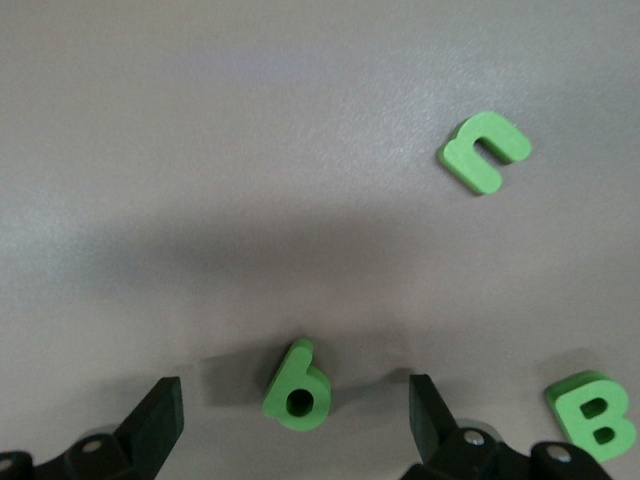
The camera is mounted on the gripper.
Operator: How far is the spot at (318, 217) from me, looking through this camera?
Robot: 5.7 inches
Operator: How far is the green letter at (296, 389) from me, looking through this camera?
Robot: 6.1 inches
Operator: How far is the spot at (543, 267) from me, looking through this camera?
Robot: 5.6 inches
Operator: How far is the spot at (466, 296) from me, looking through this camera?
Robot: 5.7 inches
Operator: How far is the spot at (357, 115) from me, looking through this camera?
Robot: 5.5 inches
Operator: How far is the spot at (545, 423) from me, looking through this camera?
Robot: 5.9 inches
